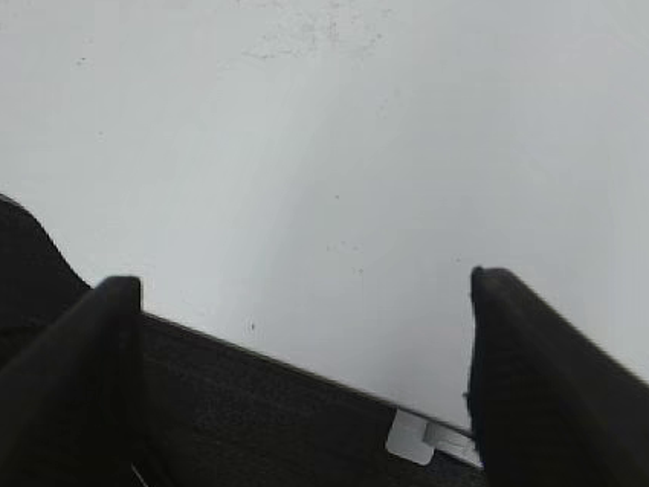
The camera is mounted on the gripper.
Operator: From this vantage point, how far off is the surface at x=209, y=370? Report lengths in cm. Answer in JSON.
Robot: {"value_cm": 104.2}
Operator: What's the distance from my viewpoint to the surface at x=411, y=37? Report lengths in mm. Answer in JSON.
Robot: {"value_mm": 336}
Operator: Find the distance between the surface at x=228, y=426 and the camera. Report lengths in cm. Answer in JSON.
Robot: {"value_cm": 103.0}
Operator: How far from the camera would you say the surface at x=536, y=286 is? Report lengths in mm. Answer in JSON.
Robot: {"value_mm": 315}
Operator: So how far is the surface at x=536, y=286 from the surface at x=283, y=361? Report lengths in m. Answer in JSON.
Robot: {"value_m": 0.109}
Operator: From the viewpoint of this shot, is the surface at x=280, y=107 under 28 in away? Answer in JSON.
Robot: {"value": true}
